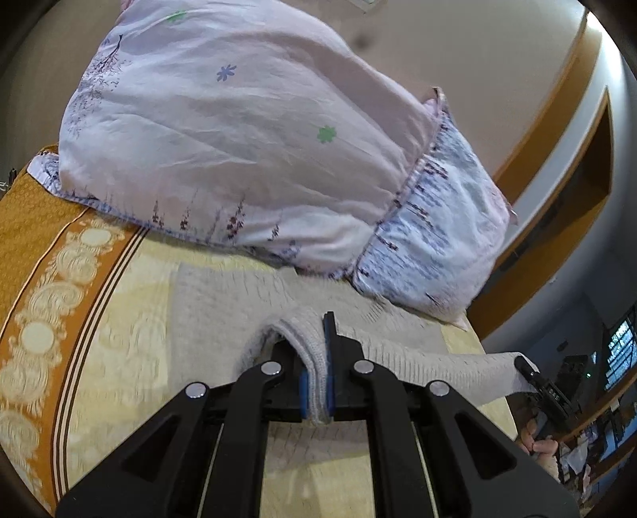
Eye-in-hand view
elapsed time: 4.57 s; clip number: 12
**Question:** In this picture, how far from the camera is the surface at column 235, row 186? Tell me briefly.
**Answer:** About 9.9 in from the camera.

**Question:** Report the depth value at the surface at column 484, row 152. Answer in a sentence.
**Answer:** It's 17.3 in away.

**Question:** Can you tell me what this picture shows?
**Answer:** A black gripper is holding part of a pale knitted garment on a bed with a patterned sheet and pillows.

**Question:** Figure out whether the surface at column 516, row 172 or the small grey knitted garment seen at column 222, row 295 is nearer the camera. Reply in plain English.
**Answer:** The small grey knitted garment seen at column 222, row 295, it seems.

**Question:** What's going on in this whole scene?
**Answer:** A pale knitted garment lies on a bed covered with a yellow and orange patterned sheet, and a black two-jawed gripper is pinching a fold of it. Pillows with floral covers rest behind it. On the right, a second black gripper is at the garment's other end, with a hand close by and a doorway in the background.

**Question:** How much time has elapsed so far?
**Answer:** The elapsed time is 4.57 s.

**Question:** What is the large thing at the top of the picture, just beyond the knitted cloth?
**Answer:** It is a pillow in a pale cover with small flower and leaf designs.

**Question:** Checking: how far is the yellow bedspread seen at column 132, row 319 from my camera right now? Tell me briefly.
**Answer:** Somewhere near 7.1 in.

